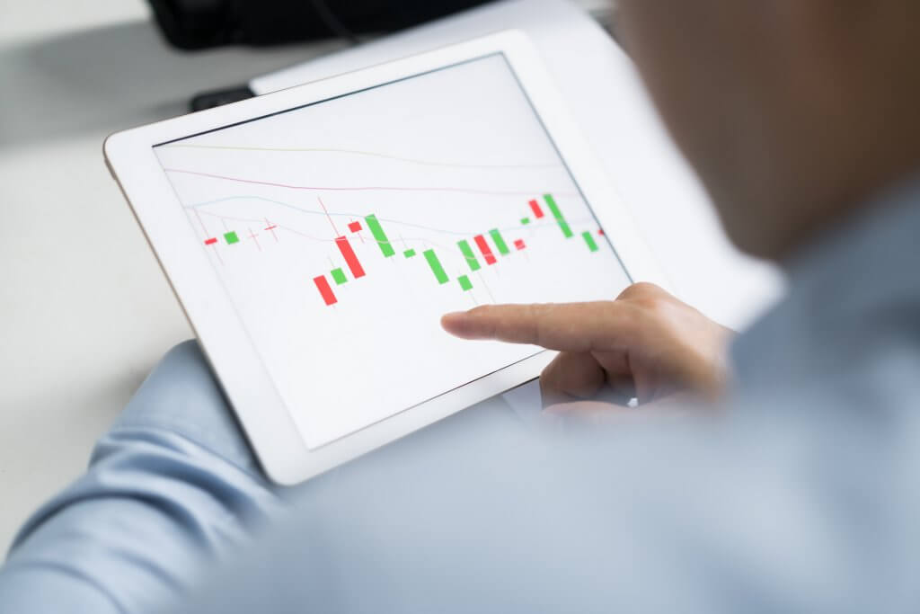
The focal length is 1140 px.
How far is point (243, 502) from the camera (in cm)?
52.9
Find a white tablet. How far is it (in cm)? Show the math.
Position in the image: (376, 239)
Edge pixels: (179, 295), (602, 175)
Size in pixels = sqrt((602 - 179)**2 + (295 - 175)**2) = 440 px
Real size ~ 22.5 cm
Distance = focal length * real size / size in pixels = 1140 * 22.5 / 440 = 58.3 cm
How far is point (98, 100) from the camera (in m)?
0.747
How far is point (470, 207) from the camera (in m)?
0.612
